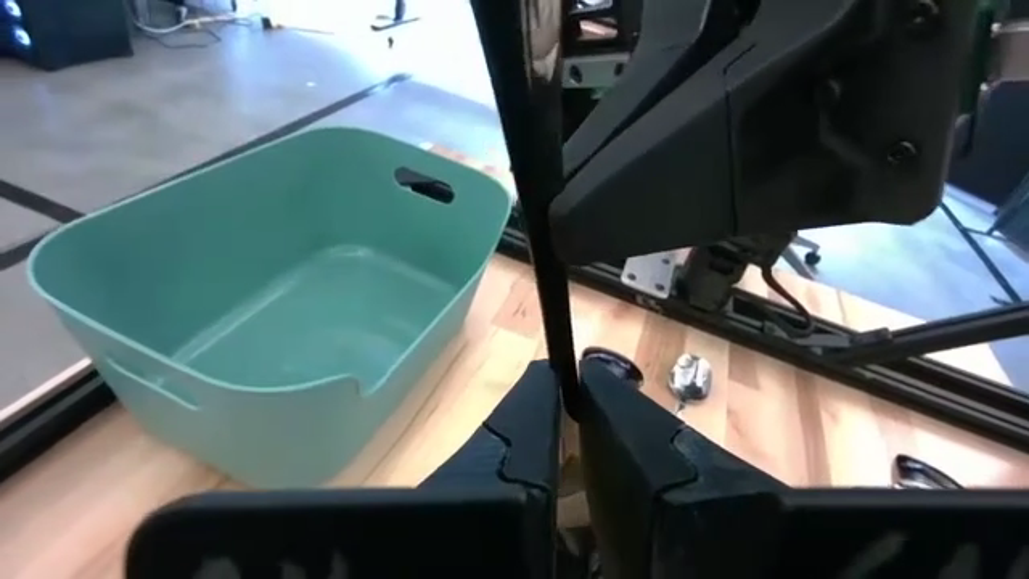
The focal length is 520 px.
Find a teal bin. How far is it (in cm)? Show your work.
Pixel: (259, 291)
Edges: (138, 419), (379, 135)
Size in the image = sqrt((379 - 138)^2 + (419 - 135)^2) = 372 px
Physical size ≈ 27.5 cm
Distance = focal length * physical size / size in the image = 520 * 27.5 / 372 = 38.4 cm
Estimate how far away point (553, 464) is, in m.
0.067
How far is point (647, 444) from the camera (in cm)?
6.9
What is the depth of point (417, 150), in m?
0.446
